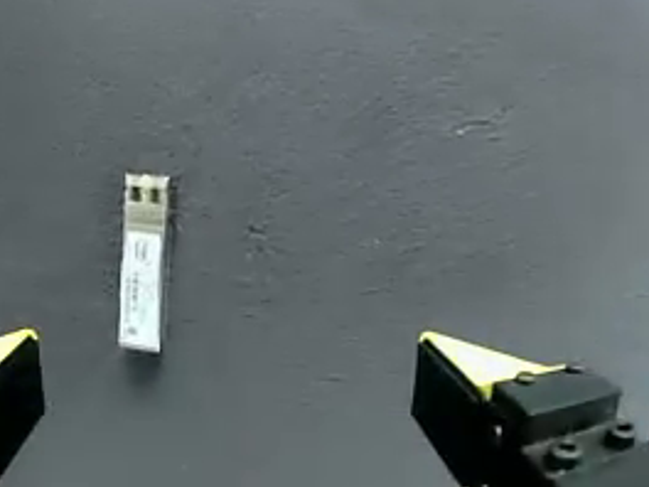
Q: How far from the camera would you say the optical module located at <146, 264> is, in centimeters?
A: 15.3 centimeters
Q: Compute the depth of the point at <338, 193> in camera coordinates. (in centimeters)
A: 16.4 centimeters
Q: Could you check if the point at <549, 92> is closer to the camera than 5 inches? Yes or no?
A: No
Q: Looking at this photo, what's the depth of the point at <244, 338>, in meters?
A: 0.165 meters
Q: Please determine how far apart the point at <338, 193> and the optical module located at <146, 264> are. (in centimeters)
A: 6.4 centimeters
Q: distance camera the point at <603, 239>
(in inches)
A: 6.9 inches
